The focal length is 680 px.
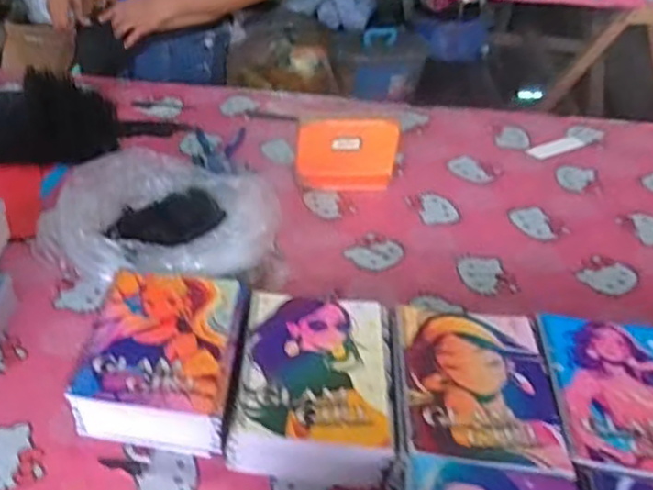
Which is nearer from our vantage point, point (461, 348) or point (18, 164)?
point (461, 348)

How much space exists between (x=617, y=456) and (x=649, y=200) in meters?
0.652

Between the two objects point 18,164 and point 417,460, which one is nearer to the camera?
point 417,460

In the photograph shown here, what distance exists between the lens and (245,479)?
27.26 inches

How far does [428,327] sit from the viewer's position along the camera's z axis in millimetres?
797

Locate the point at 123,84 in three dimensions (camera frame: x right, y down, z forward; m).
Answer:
(-0.399, -0.315, 1.303)

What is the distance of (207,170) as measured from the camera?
1.038m

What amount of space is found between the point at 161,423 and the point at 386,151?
0.588 m

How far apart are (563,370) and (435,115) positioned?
69.1cm

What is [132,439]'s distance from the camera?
0.706m

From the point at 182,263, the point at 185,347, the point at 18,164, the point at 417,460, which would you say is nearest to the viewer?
the point at 417,460

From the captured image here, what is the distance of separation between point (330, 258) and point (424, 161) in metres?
0.335

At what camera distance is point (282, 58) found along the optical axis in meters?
2.433

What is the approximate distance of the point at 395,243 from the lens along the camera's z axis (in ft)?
3.414

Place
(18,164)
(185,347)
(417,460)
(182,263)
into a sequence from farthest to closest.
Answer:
(18,164)
(182,263)
(185,347)
(417,460)

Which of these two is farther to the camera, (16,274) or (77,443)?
(16,274)

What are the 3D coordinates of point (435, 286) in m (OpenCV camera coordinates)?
(0.146, 0.058, 0.973)

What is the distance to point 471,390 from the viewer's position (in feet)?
2.370

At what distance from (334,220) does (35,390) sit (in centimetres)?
51.2

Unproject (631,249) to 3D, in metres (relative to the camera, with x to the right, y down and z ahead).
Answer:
(0.448, 0.007, 1.096)

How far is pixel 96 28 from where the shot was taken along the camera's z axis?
1410 mm

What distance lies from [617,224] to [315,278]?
0.510 meters

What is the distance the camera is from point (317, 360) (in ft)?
2.414
